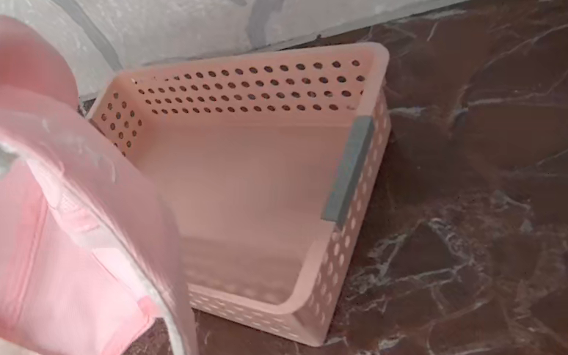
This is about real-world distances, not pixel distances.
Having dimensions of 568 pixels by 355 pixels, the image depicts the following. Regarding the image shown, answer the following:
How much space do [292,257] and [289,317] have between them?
9.8 centimetres

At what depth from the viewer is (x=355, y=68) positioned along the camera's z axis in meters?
0.435

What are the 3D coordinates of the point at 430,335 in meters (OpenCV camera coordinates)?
(0.089, 0.098, 0.372)

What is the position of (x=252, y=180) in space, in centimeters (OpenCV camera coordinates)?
(-3.3, 0.3, 48.6)

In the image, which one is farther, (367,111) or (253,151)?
(253,151)

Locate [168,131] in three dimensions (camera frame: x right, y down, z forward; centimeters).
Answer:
(-13.4, -5.0, 57.0)

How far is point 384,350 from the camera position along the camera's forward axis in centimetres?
37.3

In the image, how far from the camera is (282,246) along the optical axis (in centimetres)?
43.4

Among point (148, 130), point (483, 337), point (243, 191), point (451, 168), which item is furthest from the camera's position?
point (148, 130)

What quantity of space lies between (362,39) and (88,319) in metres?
0.406

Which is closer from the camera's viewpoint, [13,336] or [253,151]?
[13,336]

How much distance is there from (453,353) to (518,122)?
0.565 feet

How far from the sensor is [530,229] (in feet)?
1.292

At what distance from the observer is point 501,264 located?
38.5cm

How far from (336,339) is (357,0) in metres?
0.340

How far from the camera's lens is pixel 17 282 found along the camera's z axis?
0.218m

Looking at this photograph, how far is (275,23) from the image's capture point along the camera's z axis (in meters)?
0.603

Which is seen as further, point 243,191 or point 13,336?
point 243,191

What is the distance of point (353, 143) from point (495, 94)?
148 millimetres

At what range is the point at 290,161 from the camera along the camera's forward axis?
0.485 metres

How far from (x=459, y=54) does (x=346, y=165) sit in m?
0.189

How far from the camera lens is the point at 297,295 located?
0.319m

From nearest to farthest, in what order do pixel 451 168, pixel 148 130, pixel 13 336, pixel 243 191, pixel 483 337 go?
pixel 13 336
pixel 483 337
pixel 451 168
pixel 243 191
pixel 148 130
